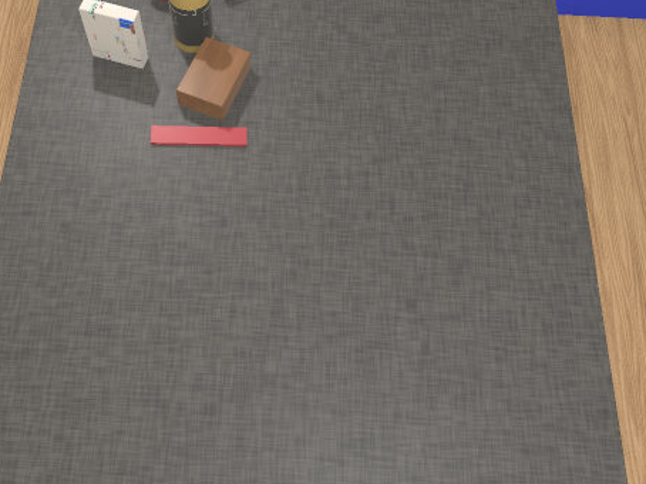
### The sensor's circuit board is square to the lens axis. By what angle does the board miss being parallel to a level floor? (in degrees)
24

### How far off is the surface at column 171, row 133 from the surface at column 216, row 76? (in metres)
0.101

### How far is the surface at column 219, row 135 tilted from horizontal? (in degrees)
1

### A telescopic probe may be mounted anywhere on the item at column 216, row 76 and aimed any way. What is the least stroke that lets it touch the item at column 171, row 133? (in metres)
0.013

